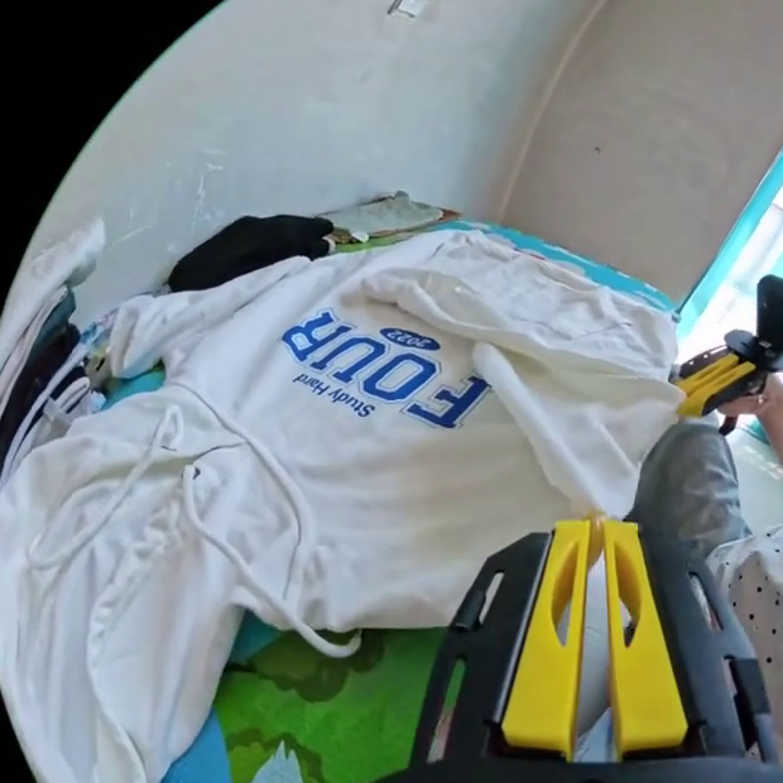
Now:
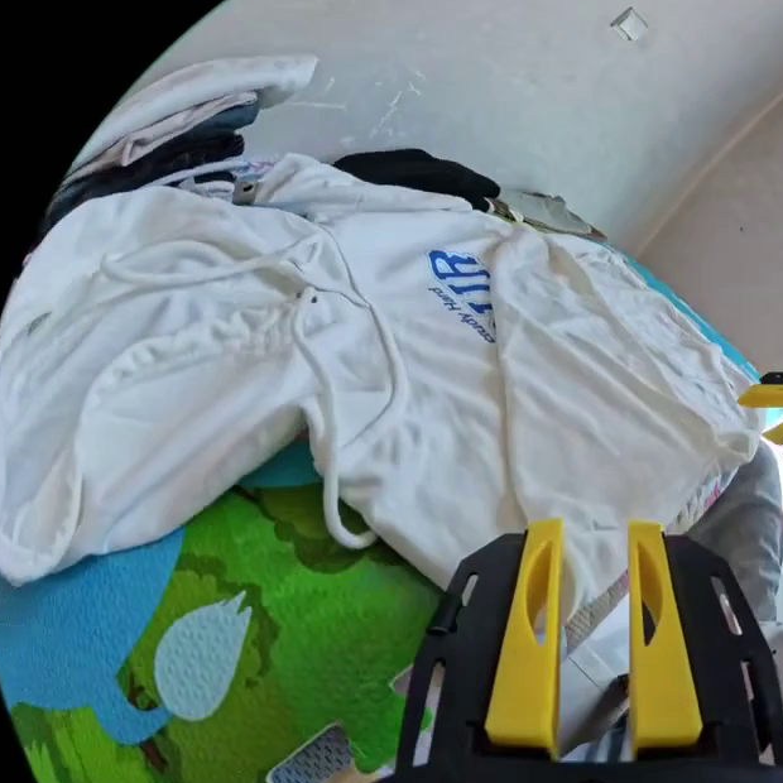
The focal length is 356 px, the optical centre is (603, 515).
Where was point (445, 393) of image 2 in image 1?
[343, 494]
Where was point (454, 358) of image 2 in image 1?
[339, 451]
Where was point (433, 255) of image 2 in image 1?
[289, 335]
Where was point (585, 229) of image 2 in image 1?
[435, 214]
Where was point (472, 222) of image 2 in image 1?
[316, 276]
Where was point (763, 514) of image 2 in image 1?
[703, 439]
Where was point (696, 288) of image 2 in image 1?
[573, 221]
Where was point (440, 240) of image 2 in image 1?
[290, 316]
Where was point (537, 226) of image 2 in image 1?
[384, 239]
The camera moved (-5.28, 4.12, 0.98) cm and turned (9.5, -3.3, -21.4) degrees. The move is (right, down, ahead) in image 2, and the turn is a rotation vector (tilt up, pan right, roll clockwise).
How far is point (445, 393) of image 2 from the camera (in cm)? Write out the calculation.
Same point in image 1: (343, 494)
Lens distortion: too large to triangulate
Depth by eye ~ 23.7 cm
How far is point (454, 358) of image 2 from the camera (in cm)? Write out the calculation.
Same point in image 1: (339, 451)
Lens distortion: too large to triangulate
Depth by eye ~ 26.1 cm
